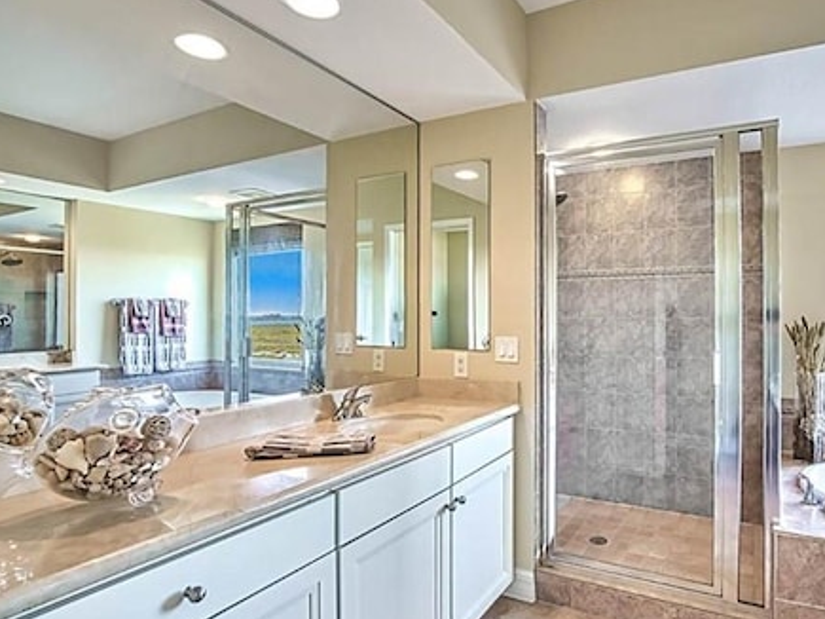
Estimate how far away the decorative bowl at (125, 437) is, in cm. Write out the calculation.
Endpoints: (37, 445), (185, 444)
Physical size ~ 28.5 cm
Size in pixels = sqrt((185 - 37)**2 + (445 - 444)**2) = 148 px
Focal length ~ 550 px
Depth = focal length * physical size / size in pixels = 550 * 28.5 / 148 = 105.9 cm
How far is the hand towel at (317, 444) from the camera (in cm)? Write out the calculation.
Endpoints: (245, 448), (375, 442)
Physical size ~ 36.8 cm
Size in pixels = sqrt((375 - 245)**2 + (448 - 442)**2) = 130 px
Depth = focal length * physical size / size in pixels = 550 * 36.8 / 130 = 155.7 cm
